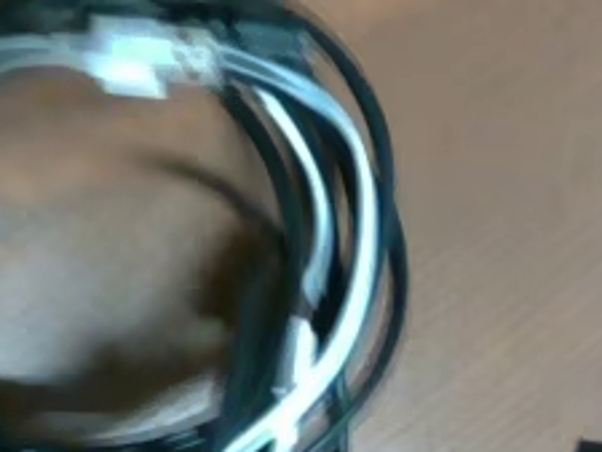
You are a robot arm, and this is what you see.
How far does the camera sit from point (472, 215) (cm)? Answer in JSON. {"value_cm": 24.6}
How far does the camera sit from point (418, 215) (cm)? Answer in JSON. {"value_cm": 23.8}
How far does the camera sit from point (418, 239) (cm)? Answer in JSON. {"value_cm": 23.9}
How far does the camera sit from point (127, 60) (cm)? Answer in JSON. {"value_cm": 18.2}
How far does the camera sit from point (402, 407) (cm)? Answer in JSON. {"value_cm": 23.8}
